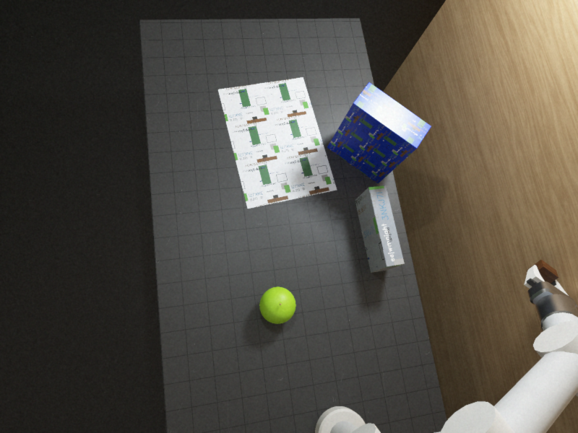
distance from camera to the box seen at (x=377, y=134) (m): 0.805
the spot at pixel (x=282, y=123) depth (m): 0.959
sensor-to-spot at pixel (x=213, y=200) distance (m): 0.885
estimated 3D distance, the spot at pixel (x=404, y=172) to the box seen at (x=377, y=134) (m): 0.621
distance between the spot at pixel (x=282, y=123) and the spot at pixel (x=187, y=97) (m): 0.225
